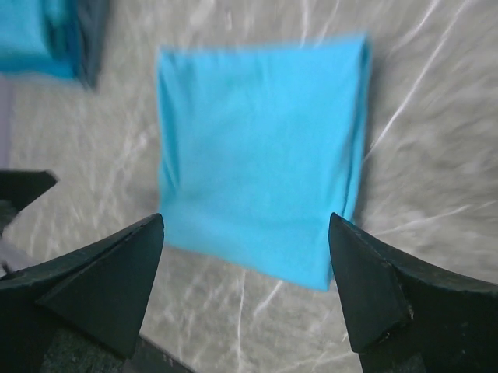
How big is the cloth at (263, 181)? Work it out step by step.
Real size ≈ 21.1 cm
Endpoints: (263, 47), (263, 272)
Size in the image = 272 - 47 = 225 px
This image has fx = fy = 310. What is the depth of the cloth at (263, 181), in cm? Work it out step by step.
Depth = focal length * real size / size in the image = 310 * 21.1 / 225 = 29.1 cm
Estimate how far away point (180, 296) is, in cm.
37.7
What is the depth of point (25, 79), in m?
0.561
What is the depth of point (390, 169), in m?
0.256
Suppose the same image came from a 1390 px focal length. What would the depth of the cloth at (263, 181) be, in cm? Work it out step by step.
Depth = focal length * real size / size in the image = 1390 * 21.1 / 225 = 130.4 cm
